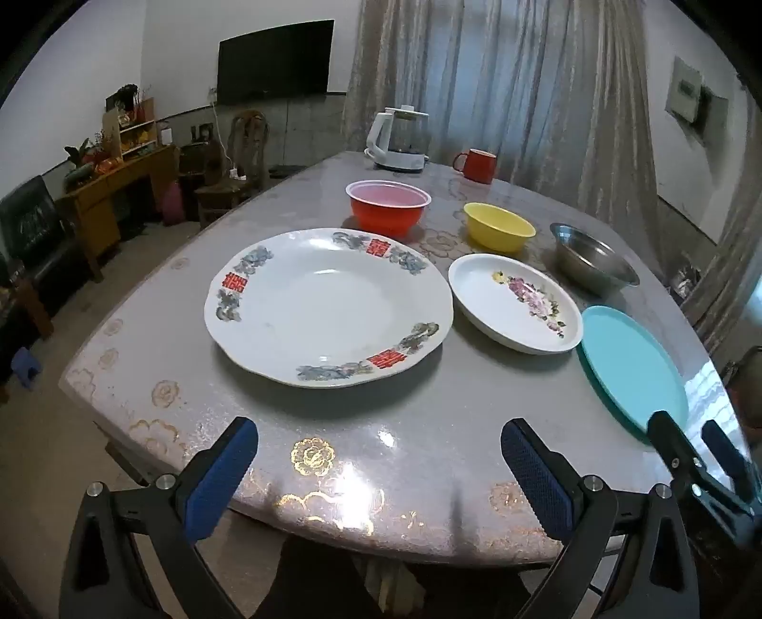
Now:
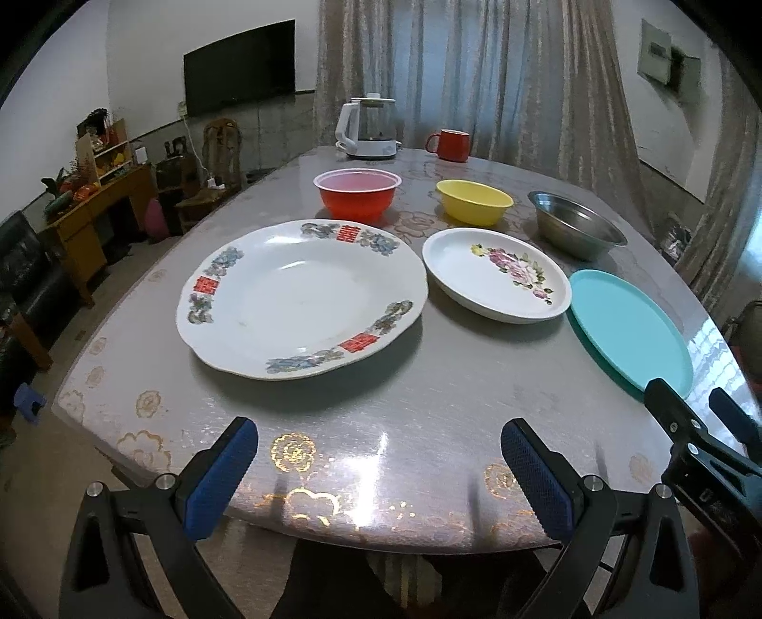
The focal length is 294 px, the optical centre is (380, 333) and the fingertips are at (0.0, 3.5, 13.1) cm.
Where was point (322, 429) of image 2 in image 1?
[342, 437]
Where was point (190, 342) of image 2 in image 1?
[218, 339]
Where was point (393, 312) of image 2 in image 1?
[420, 333]
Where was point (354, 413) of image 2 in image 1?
[374, 425]
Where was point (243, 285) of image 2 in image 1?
[272, 287]
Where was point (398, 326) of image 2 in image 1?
[425, 347]
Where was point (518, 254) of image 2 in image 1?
[536, 285]
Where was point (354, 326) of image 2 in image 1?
[380, 341]
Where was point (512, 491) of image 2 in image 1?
[513, 510]
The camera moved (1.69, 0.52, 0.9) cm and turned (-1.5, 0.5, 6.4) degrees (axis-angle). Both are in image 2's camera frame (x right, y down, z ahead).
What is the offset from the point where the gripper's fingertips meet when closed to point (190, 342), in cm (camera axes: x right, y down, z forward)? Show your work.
Same point in image 1: (218, 339)
Lens distortion: too large to triangulate
Depth by eye ≈ 16.2 cm
Right of the camera ≈ -12.3 cm
Down from the camera ≈ 0.5 cm
Offset = (right, down, depth) - fingertips = (-12.3, 0.5, 16.2) - (0.0, 3.5, 13.1) = (-12.3, -3.0, 3.1) cm
Would the fingertips close on that exact spot? no
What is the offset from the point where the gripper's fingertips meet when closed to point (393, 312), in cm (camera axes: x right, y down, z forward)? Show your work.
Same point in image 1: (420, 333)
Lens distortion: small
With the camera's turn undone = (420, 333) rotated by (1.5, -0.5, -6.4) degrees = (417, 321)
Parallax in x = 417 - 393 = 24 px
Pixels from centre = 417 - 380 = 37 px
Depth = (focal length × move right - pixels from centre × move ahead) / parallax = (294 × 1.69 - 37 × 0.9) / 24 = (496.86 - 33.3) / 24 = 463.56 / 24 = 19.3 cm
Right of the camera = (x - centre x) × depth / focal length = (393 - 380) × 19.3 / 294 = 0.9 cm
Down from the camera = (y - centre y) × depth / focal length = (312 - 333) × 19.3 / 294 = -1.4 cm
Offset = (right, down, depth) - fingertips = (0.9, -1.4, 19.3) - (0.0, 3.5, 13.1) = (0.9, -4.9, 6.2) cm
Would the fingertips close on that exact spot? no
